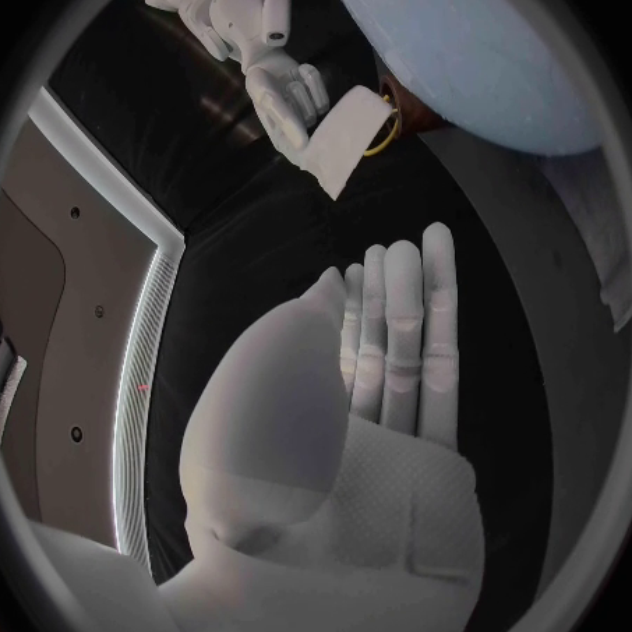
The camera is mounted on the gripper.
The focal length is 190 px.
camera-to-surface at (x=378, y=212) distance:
0.689 m
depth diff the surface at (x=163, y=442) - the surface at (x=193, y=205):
-0.372 m
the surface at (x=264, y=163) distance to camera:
1.053 m
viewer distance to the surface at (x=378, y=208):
0.695 m
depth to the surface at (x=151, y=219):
1.005 m
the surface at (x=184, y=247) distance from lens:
1.288 m
